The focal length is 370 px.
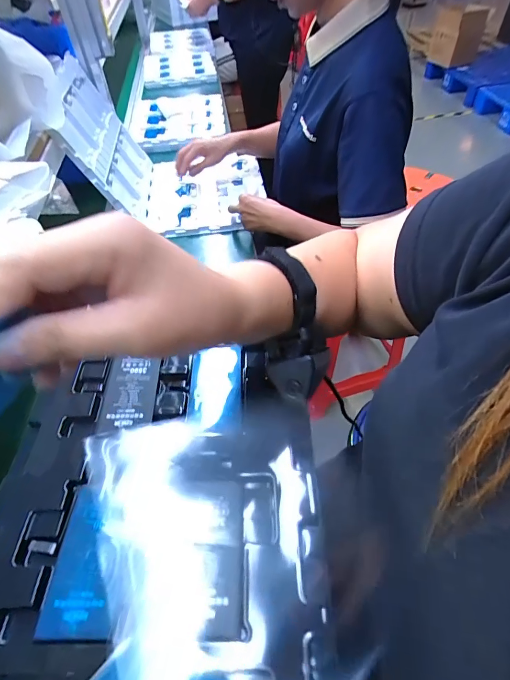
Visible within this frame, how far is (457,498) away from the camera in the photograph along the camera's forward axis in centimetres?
16.2

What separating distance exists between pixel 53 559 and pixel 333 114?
0.67 meters

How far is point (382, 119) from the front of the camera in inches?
23.21

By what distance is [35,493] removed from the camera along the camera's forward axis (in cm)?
25.8

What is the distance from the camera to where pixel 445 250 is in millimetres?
214

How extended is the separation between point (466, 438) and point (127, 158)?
97.0 centimetres

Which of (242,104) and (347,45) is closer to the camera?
(347,45)

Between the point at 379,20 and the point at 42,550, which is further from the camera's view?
the point at 379,20

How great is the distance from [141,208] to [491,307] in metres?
0.83

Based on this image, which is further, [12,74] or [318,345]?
[12,74]

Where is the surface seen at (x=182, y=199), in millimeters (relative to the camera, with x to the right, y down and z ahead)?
(-178, -347, 913)

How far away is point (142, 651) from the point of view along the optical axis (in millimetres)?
191

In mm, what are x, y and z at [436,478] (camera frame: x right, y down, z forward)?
(86, 66, 176)

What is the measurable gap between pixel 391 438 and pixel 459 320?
75mm

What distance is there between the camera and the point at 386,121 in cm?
59.4

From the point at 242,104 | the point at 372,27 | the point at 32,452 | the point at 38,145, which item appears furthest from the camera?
the point at 242,104

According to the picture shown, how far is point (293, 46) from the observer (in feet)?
5.41

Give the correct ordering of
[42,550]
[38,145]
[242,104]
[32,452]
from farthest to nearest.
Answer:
[242,104]
[38,145]
[32,452]
[42,550]

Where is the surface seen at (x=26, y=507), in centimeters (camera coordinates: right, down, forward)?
(-15.5, 11.3, 25.0)

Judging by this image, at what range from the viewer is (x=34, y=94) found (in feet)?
1.96

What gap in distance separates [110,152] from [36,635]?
2.873 ft

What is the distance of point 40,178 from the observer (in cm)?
52.2

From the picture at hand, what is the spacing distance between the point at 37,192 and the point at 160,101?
2.861 ft
